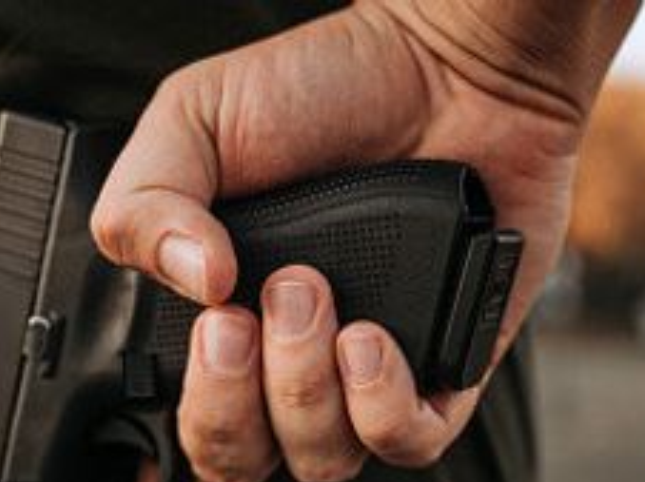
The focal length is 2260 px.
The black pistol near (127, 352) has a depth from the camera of five hundred twenty-four millimetres.
